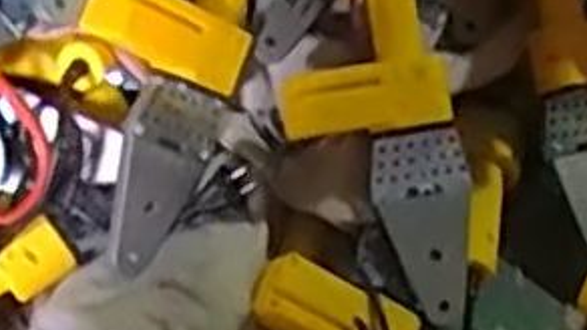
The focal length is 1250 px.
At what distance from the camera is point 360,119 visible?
86.2 centimetres

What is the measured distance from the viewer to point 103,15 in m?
0.842

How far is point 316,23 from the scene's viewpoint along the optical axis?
35.84 inches

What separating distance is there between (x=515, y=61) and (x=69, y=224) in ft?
1.175

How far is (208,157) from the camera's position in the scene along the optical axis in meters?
0.899

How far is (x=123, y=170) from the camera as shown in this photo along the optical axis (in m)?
0.868

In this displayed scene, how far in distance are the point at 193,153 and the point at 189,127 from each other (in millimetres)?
19

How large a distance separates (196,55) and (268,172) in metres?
0.117

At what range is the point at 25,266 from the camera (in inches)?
34.80

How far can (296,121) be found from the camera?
0.870m

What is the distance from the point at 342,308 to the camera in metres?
0.837

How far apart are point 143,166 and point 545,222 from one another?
1.025 feet

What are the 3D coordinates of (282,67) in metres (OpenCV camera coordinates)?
(-0.008, -0.071, 0.922)

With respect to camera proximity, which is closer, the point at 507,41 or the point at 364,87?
the point at 364,87

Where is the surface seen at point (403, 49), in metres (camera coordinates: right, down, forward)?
(0.075, -0.079, 0.859)

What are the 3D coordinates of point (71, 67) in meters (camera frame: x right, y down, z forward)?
(-0.147, -0.064, 0.847)

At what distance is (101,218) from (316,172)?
157 mm

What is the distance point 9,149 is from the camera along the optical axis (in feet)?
2.970

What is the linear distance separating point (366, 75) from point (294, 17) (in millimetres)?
78
